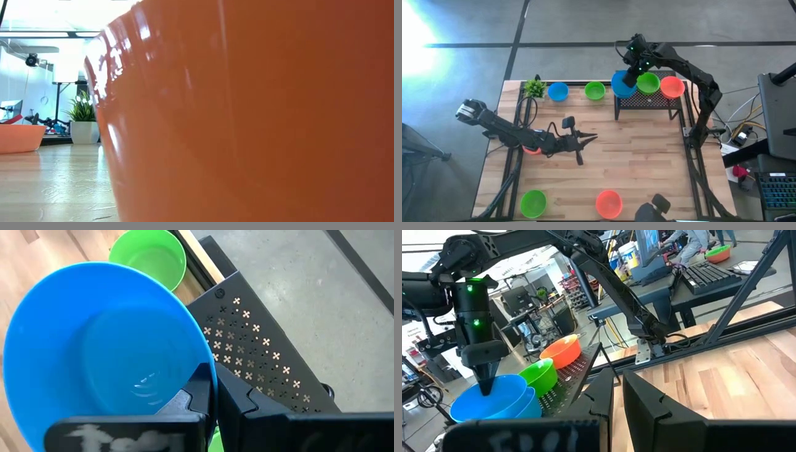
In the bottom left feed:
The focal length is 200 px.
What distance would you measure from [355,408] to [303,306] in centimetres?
68.7

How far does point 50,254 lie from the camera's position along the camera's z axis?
34.6 centimetres

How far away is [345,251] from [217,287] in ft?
5.070

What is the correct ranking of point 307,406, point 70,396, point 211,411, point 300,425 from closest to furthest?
point 300,425
point 211,411
point 70,396
point 307,406

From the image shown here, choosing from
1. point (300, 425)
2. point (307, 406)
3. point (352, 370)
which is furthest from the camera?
point (352, 370)

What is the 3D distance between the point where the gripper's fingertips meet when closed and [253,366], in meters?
0.088

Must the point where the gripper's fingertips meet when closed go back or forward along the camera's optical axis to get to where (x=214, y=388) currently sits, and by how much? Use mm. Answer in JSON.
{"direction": "back", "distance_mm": 22}

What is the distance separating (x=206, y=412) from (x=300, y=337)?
4.355 feet

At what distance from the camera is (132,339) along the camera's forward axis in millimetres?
145

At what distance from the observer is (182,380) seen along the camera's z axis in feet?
0.468

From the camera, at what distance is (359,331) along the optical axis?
1243 millimetres

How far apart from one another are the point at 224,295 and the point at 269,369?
0.262 ft

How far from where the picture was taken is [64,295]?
0.115m

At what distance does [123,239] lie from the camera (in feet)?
1.011

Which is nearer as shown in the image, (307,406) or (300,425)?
(300,425)

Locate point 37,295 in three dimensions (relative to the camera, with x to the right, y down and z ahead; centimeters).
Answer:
(-8.5, -2.4, 10.5)

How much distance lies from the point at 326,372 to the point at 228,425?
138.3cm

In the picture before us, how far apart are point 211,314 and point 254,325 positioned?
0.042 m

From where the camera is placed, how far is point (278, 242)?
1.284 metres

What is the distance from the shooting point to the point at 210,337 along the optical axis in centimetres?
18.6

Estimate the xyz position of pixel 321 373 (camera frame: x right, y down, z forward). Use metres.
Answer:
(0.761, 0.201, 1.206)

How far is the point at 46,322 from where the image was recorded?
120mm

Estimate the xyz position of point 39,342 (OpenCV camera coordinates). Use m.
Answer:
(-0.097, 0.001, 0.123)

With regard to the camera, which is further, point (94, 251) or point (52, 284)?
point (94, 251)

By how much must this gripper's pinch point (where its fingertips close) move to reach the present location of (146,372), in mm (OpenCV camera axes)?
(-48, 6, 42)

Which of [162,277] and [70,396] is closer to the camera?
[70,396]

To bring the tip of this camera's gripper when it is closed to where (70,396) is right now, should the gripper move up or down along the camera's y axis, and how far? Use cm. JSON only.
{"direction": "down", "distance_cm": 2.1}
